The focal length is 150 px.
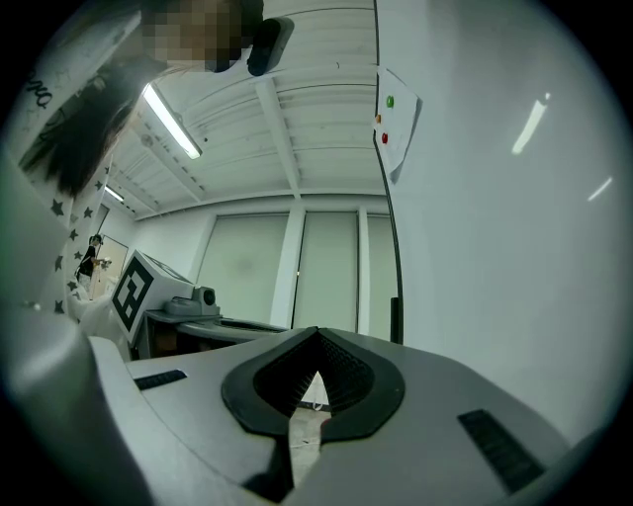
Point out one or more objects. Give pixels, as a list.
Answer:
- whiteboard [495,197]

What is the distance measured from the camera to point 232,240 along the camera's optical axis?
7.228ft

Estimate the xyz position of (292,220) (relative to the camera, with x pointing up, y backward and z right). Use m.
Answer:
(0.421, -2.012, -0.350)

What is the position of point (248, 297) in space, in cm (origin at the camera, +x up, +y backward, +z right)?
(-62.6, -185.7, -92.7)

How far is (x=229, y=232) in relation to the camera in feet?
7.444

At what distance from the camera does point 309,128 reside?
1.355 m

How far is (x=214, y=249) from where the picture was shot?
2202 millimetres

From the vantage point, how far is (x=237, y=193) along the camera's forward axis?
2.175m

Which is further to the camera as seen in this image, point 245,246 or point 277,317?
point 245,246

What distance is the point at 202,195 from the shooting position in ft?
7.526

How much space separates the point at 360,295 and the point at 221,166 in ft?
8.623

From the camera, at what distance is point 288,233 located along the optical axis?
1951 mm

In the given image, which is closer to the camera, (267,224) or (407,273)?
(407,273)

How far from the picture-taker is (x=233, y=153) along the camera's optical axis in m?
1.645

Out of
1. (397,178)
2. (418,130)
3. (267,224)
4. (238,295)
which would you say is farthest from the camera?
(267,224)

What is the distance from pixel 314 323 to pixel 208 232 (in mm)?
2318

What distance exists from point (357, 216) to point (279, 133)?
144.2 cm

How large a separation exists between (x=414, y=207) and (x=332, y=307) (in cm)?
168.7
